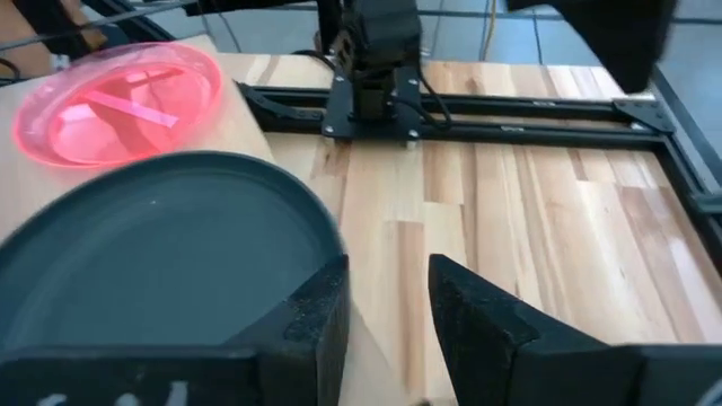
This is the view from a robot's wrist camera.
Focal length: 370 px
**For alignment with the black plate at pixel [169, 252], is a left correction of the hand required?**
Yes.

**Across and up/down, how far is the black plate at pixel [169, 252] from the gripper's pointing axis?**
Left by 12.0 centimetres and down by 4.4 centimetres.

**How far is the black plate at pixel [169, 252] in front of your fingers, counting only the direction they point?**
About 9.2 centimetres.

